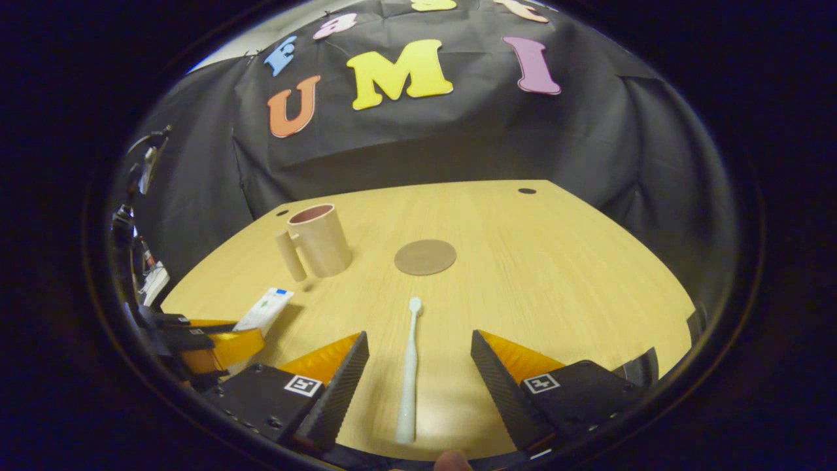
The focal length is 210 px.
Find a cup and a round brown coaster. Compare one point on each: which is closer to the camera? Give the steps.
Cup: at (320, 241), depth ≈ 24.0 cm
Round brown coaster: at (425, 256), depth ≈ 29.2 cm
Depths: 24.0 < 29.2
Answer: cup
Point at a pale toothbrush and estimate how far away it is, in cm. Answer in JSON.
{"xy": [409, 369], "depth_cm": 13.5}
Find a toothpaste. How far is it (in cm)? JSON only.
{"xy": [265, 311], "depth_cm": 17.2}
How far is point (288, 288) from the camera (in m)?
0.250
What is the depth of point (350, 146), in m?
0.636
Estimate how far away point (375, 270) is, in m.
0.275
